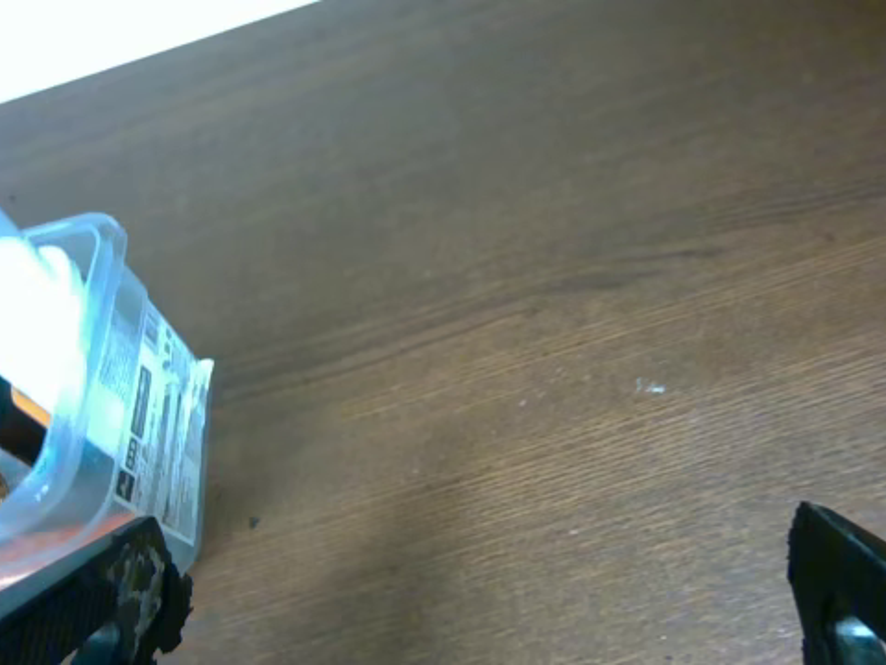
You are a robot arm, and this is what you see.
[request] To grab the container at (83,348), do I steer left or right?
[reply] left
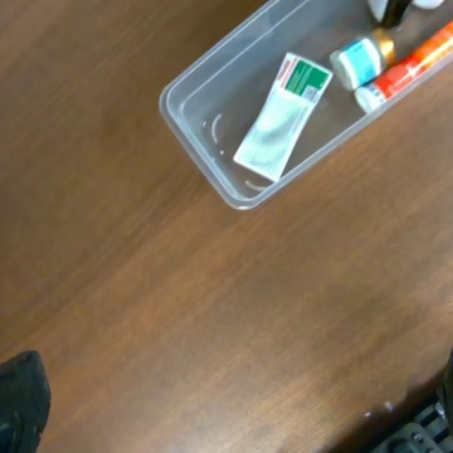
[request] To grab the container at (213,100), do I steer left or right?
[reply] left
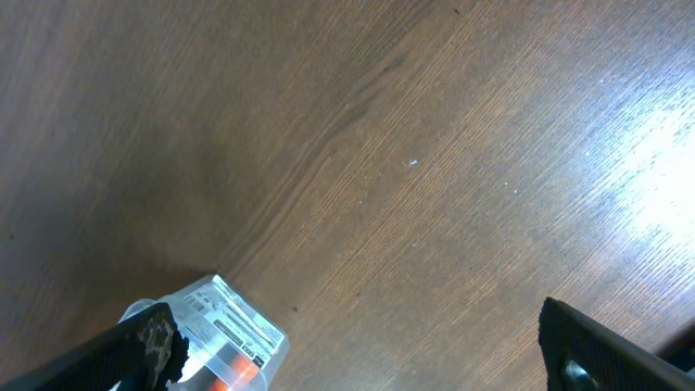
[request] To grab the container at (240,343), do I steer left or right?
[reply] left
